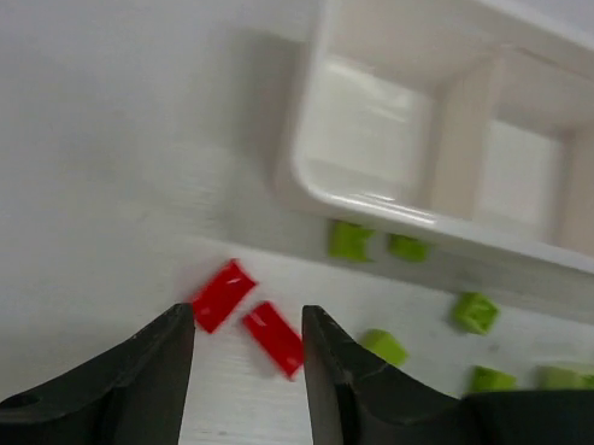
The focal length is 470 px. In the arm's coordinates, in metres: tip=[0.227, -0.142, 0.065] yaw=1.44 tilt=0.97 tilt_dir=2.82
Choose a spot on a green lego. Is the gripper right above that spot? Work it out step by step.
Green lego: at (475, 311)
Where the gripper would land: (225, 309)
Gap right in the picture ≈ 0.128 m
Gap up in the picture ≈ -0.003 m
Picture right, in the arm's axes = (cos(yaw), sin(yaw)) = (cos(1.44), sin(1.44)) = (0.130, 0.991)
Picture up, in the arm's axes = (-sin(yaw), cos(yaw)) = (-0.991, 0.130)
Move = gap right × picture right + gap up × picture up = 0.128 × (0.130, 0.991) + (-0.003) × (-0.991, 0.130) = (0.020, 0.126) m
Target = tip + move = (0.227, -0.142) + (0.020, 0.126) = (0.247, -0.016) m
Distance to move = √(0.020² + 0.126²) = 0.128 m
Lined up (within 0.02 m)? 0.128 ≥ 0.02, so no
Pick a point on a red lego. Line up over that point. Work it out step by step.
Red lego: at (278, 340)
Where the gripper would land: (225, 309)
Gap right in the picture ≈ 0.024 m
Gap up in the picture ≈ -0.014 m
Picture right, in the arm's axes = (cos(yaw), sin(yaw)) = (cos(1.44), sin(1.44)) = (0.130, 0.991)
Picture up, in the arm's axes = (-sin(yaw), cos(yaw)) = (-0.991, 0.130)
Move = gap right × picture right + gap up × picture up = 0.024 × (0.130, 0.991) + (-0.014) × (-0.991, 0.130) = (0.017, 0.022) m
Target = tip + move = (0.227, -0.142) + (0.017, 0.022) = (0.244, -0.120) m
Distance to move = √(0.017² + 0.022²) = 0.028 m
Lined up to begin with (within 0.02 m)? 0.028 ≥ 0.02, so no
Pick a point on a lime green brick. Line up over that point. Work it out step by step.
Lime green brick: at (375, 340)
Where the gripper would land: (225, 309)
Gap right in the picture ≈ 0.072 m
Gap up in the picture ≈ -0.016 m
Picture right, in the arm's axes = (cos(yaw), sin(yaw)) = (cos(1.44), sin(1.44)) = (0.130, 0.991)
Picture up, in the arm's axes = (-sin(yaw), cos(yaw)) = (-0.991, 0.130)
Move = gap right × picture right + gap up × picture up = 0.072 × (0.130, 0.991) + (-0.016) × (-0.991, 0.130) = (0.025, 0.069) m
Target = tip + move = (0.227, -0.142) + (0.025, 0.069) = (0.252, -0.073) m
Distance to move = √(0.025² + 0.069²) = 0.073 m
Lined up to begin with (within 0.02 m)? 0.073 ≥ 0.02, so no
